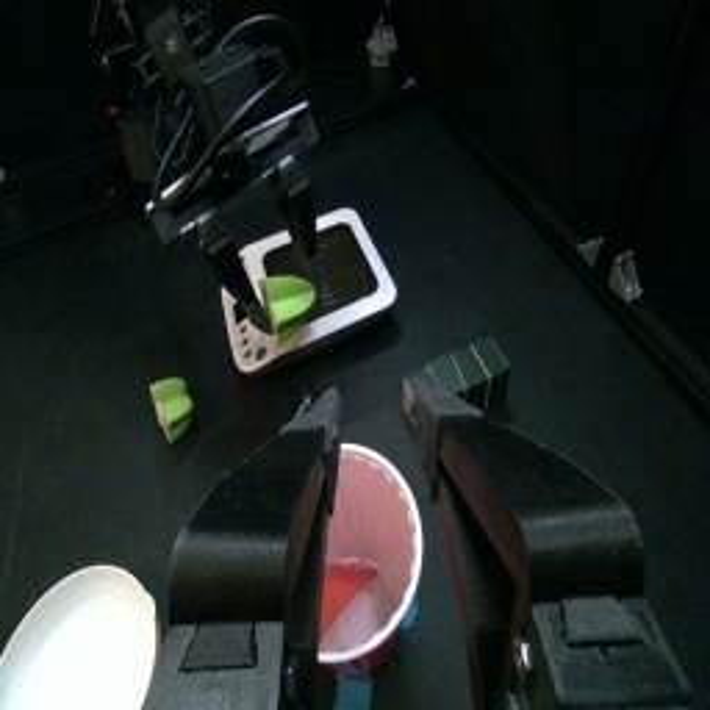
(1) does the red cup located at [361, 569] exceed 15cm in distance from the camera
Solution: Yes
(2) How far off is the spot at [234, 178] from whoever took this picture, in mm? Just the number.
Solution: 351
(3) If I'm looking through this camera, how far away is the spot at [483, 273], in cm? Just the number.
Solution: 51.9
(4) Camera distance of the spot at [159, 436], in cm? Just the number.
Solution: 43.3
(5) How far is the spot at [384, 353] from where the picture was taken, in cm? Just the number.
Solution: 46.4
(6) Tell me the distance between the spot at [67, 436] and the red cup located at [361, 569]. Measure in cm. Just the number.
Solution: 32.3
